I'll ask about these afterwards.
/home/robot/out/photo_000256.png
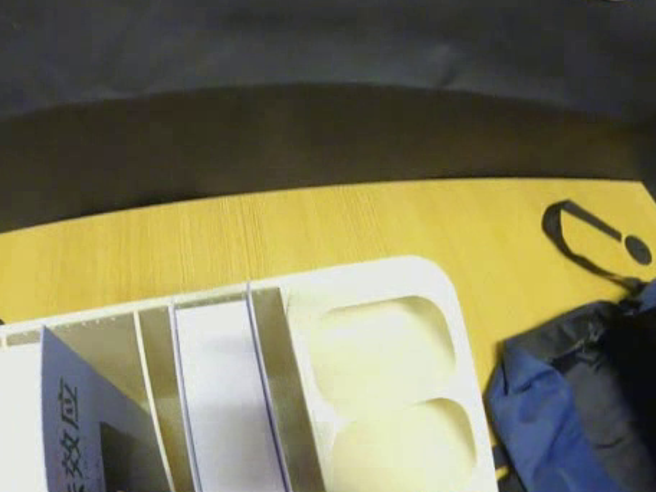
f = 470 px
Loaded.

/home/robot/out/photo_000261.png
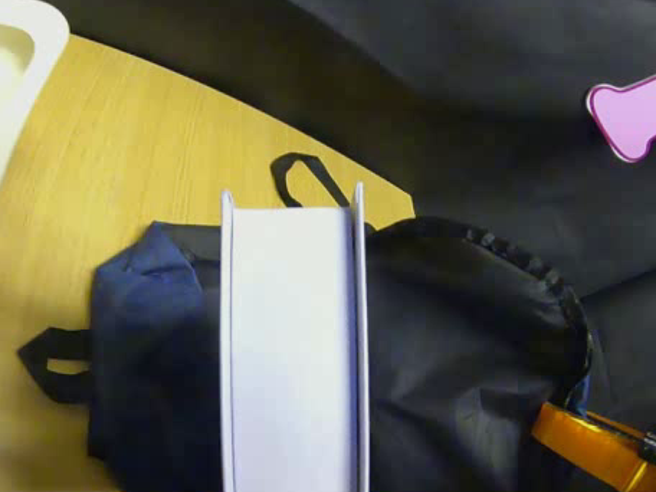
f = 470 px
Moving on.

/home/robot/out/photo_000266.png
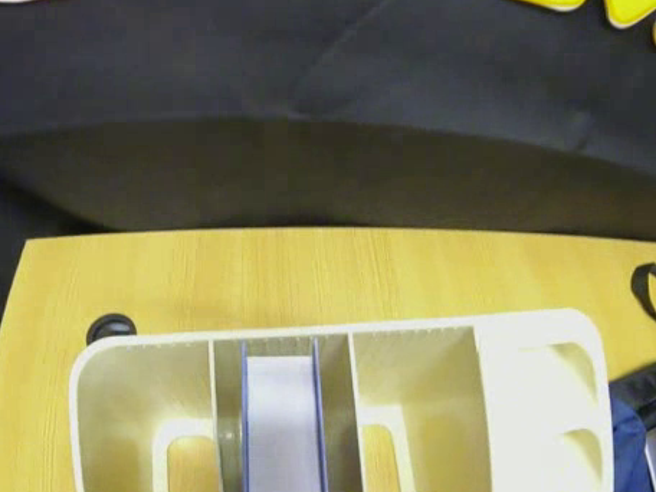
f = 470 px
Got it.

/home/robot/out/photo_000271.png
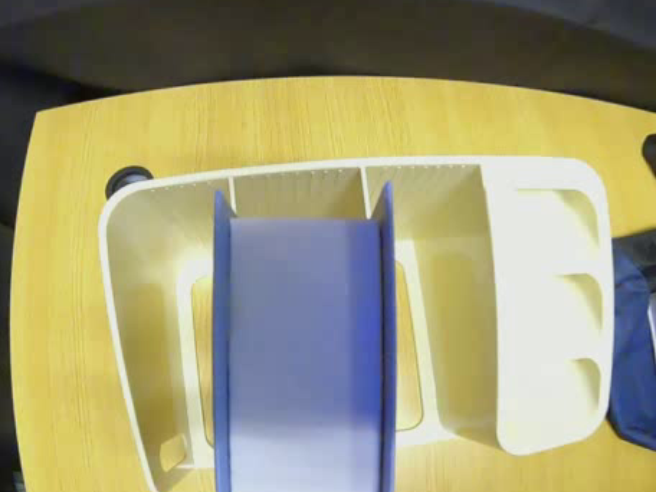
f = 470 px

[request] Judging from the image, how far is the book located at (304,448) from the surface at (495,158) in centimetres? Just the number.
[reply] 24.9
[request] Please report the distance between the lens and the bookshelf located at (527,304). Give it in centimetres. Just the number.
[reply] 27.3
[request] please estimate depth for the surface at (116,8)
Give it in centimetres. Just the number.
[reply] 32.8
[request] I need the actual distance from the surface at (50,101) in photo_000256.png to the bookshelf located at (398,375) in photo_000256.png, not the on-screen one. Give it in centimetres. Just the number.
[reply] 36.1
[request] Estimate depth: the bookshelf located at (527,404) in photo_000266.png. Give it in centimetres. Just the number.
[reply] 24.1
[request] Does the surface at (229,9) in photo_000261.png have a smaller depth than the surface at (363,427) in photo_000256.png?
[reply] no
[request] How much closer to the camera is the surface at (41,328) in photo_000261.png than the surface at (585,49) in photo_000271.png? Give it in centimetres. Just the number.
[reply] 15.6
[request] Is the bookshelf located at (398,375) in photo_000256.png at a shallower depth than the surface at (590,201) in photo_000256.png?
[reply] yes
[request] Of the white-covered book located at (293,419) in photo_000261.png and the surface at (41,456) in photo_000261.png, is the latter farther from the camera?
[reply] yes
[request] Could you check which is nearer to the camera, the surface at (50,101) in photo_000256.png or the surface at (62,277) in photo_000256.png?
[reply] surface at (50,101) in photo_000256.png
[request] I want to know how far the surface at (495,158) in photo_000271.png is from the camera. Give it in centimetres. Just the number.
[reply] 28.1
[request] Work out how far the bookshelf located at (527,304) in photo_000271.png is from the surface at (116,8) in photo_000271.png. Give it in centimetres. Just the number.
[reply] 43.3
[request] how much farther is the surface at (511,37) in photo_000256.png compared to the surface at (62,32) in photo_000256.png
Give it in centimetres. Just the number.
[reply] 10.8
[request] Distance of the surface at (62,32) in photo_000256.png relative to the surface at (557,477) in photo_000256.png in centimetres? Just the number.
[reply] 59.6
